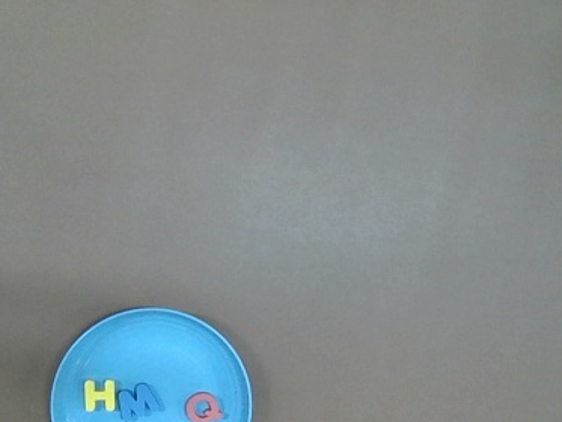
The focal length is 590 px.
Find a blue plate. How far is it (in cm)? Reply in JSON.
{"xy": [151, 388], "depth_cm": 59.4}
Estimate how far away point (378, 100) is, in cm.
59.8
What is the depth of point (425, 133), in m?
0.603
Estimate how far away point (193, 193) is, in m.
0.591
